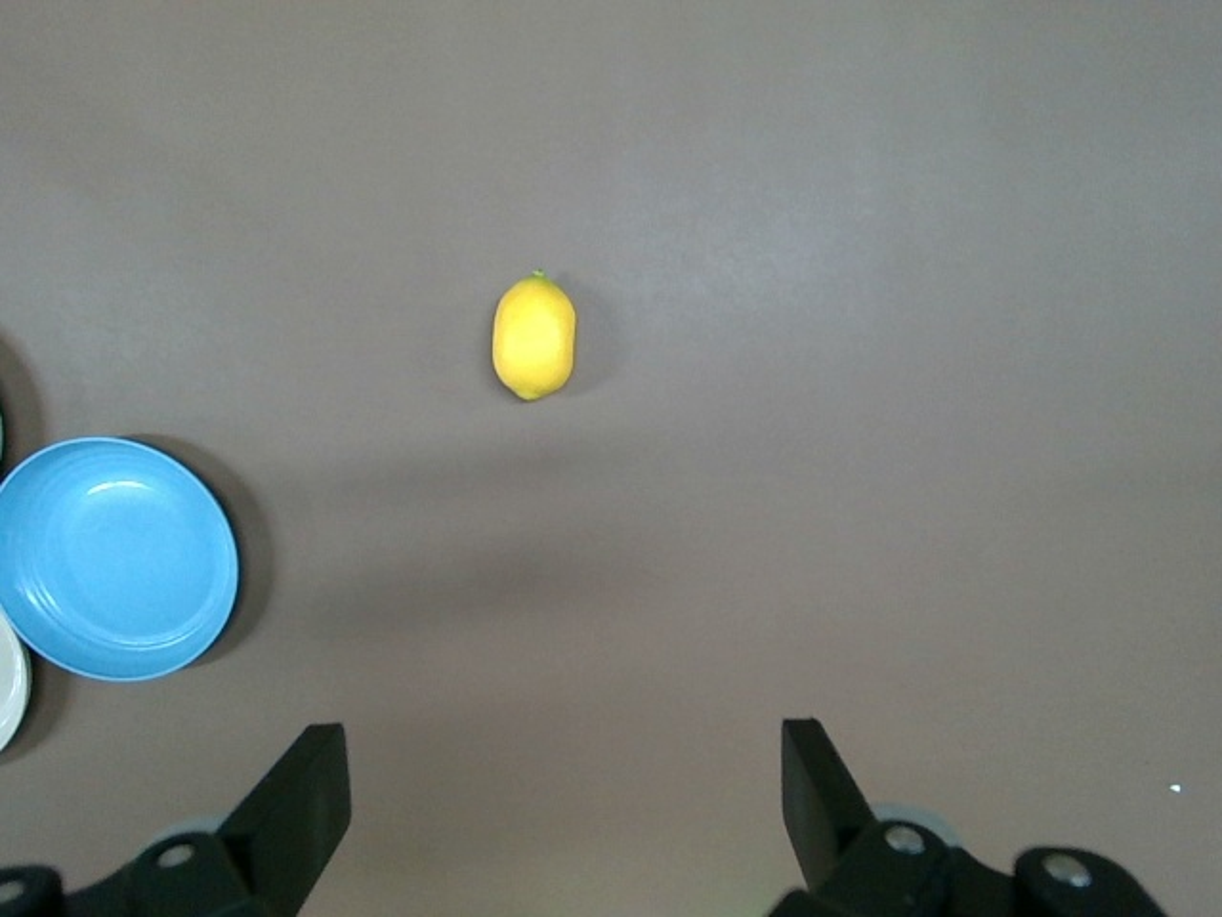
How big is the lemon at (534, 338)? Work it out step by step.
Physical span ≈ 9.0 cm
Opposite edges: (534, 272), (534, 398)
Span in the image = 398 - 272 = 126 px
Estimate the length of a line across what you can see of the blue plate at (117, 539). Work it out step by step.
Physical span ≈ 19.5 cm
Opposite edges: (119, 440), (119, 681)
Span in the image = 681 - 440 = 241 px
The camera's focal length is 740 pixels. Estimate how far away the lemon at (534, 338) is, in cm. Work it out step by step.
Distance from the camera = focal length × physical span / span in the image = 740 × 9.0 / 126 = 52.9 cm
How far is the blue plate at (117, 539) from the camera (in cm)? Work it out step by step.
Distance from the camera = focal length × physical span / span in the image = 740 × 19.5 / 241 = 59.9 cm
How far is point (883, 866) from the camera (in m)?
0.099
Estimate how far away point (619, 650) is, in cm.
60.7
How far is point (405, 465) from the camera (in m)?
0.585
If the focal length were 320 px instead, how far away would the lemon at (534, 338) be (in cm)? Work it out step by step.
Distance from the camera = focal length × physical span / span in the image = 320 × 9.0 / 126 = 22.9 cm
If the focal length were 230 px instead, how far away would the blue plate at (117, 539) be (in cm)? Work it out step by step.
Distance from the camera = focal length × physical span / span in the image = 230 × 19.5 / 241 = 18.6 cm
